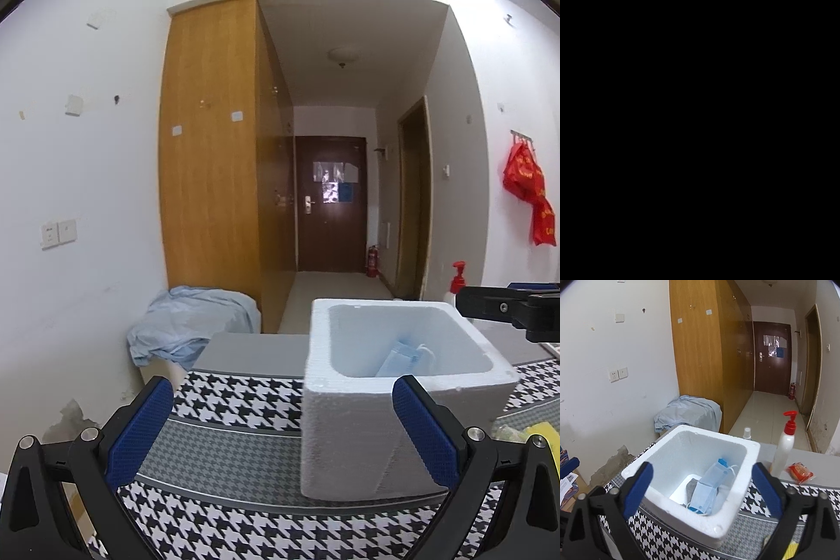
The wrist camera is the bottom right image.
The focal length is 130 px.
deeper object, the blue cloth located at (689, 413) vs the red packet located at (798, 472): blue cloth
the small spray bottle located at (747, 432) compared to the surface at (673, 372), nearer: small spray bottle located at (747, 432)
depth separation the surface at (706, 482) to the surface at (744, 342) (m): 1.71
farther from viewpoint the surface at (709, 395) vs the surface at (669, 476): surface at (709, 395)
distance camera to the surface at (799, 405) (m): 2.29
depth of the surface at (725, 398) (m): 1.45
